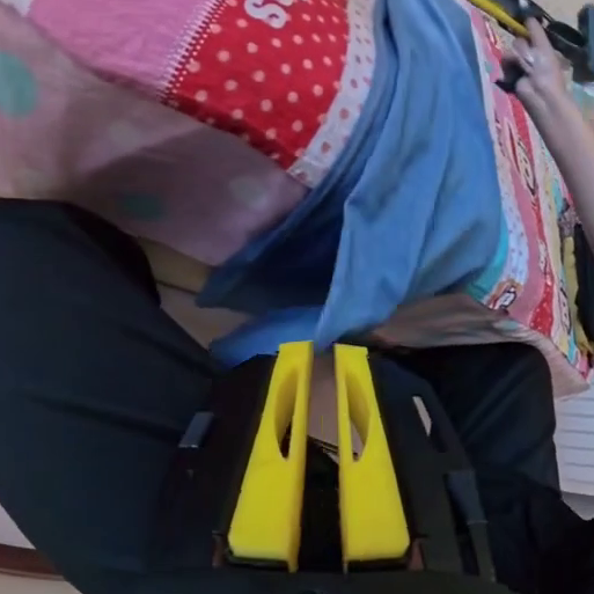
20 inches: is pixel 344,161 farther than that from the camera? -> No.
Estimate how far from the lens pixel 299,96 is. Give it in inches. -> Roughly 8.0 inches from the viewpoint.
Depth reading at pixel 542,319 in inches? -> That's 19.0 inches.
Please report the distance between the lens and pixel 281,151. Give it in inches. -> The camera is 8.7 inches from pixel 281,151.
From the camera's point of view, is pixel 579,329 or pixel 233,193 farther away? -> I'd go with pixel 579,329.
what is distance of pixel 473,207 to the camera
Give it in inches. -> The camera is 12.0 inches from pixel 473,207.
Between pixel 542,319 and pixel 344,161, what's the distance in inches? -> I'd say 19.3 inches.
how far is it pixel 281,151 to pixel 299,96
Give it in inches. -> Close to 1.6 inches.
